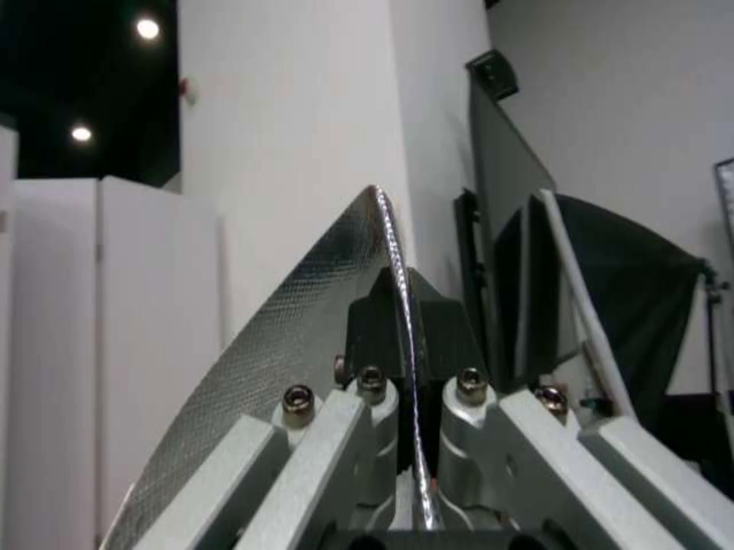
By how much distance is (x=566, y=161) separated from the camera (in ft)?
8.921

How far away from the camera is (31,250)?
39.77 inches

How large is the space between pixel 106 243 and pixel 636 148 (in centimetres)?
295.8

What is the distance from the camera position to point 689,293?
1136 millimetres

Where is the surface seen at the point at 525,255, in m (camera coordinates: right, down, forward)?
(0.438, -0.043, 1.023)

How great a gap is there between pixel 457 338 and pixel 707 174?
116.40 inches

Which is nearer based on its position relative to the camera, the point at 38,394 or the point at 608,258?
the point at 38,394

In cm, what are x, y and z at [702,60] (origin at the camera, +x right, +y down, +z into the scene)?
(206.4, -99.8, 226.8)

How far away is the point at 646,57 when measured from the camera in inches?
96.42

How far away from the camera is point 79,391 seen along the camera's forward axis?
1.030 m

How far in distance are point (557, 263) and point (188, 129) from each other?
1.559 m

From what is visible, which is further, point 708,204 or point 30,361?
point 708,204

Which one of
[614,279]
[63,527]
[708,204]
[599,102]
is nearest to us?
[63,527]

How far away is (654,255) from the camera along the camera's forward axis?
116.1 centimetres

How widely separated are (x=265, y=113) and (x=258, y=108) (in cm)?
4.6

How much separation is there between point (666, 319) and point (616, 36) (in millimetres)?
2143

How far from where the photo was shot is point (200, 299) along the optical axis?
1324mm

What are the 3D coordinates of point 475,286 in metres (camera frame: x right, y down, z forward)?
(0.292, 0.020, 1.003)

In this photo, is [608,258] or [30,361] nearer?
[30,361]

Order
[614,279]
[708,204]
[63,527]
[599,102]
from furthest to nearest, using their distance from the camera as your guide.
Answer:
[599,102] > [708,204] > [614,279] > [63,527]

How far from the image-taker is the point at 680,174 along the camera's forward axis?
90.18 inches

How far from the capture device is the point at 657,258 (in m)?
1.159

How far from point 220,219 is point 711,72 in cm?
288.0
